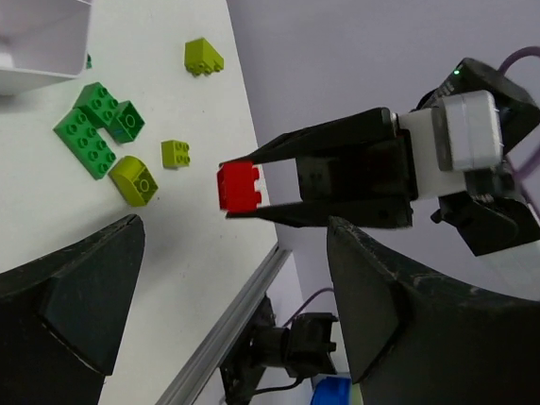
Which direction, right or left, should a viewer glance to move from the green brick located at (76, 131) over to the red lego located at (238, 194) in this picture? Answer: right
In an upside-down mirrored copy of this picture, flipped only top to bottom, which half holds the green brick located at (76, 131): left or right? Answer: left
